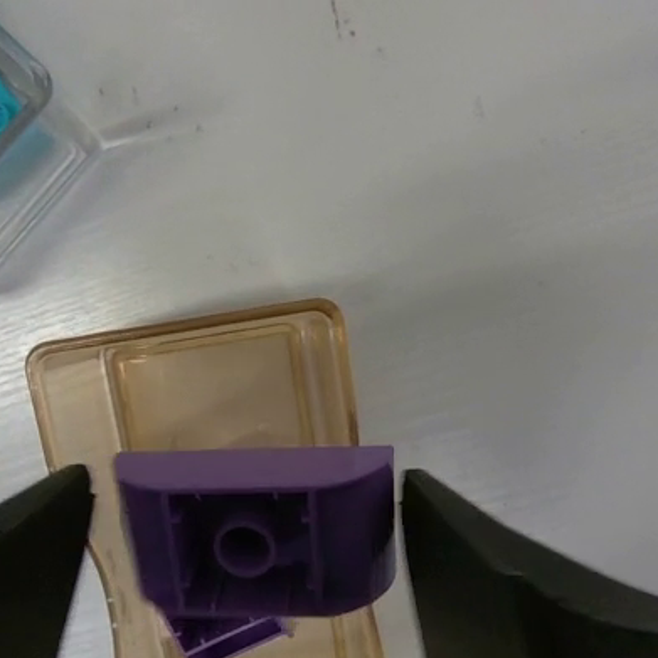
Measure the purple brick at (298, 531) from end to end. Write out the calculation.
True size ~ 5.1 cm
Opposite edges: (128, 535), (392, 530)
Size in the image = sqrt((392 - 128)**2 + (535 - 530)**2) = 264 px
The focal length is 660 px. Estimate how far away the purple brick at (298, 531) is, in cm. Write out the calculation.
Depth = focal length * true size / size in the image = 660 * 5.1 / 264 = 12.7 cm
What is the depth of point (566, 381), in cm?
23.3
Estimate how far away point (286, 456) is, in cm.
13.5
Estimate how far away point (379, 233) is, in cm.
22.3
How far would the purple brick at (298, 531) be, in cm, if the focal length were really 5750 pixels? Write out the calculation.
Depth = focal length * true size / size in the image = 5750 * 5.1 / 264 = 111.1 cm
